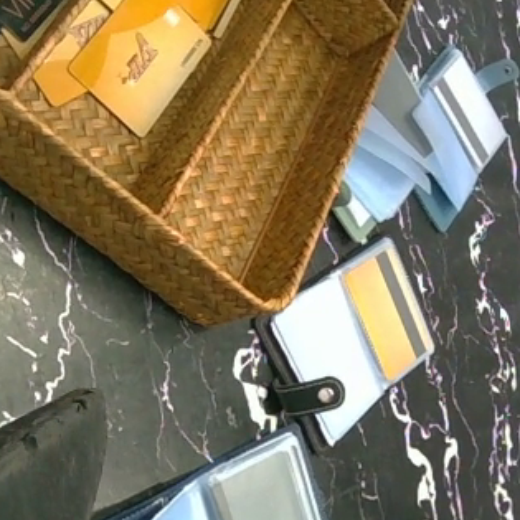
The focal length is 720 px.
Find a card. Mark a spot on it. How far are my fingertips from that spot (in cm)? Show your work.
Where the fingertips would meet: at (314, 405), depth ~ 14.9 cm
Card: at (141, 56), depth ~ 40.9 cm
Forward = object depth - fingertip depth = 40.9 - 14.9 = 26.0 cm
Right of the fingertips ~ -10.4 cm
Down from the fingertips ~ -16.9 cm
Total distance = sqrt(forward**2 + right**2 + down**2) = sqrt(26.0**2 + (-10.4)**2 + (-16.9)**2) = 32.7 cm
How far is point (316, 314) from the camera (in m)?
0.484
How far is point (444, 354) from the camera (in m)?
0.598
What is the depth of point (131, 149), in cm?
40.5
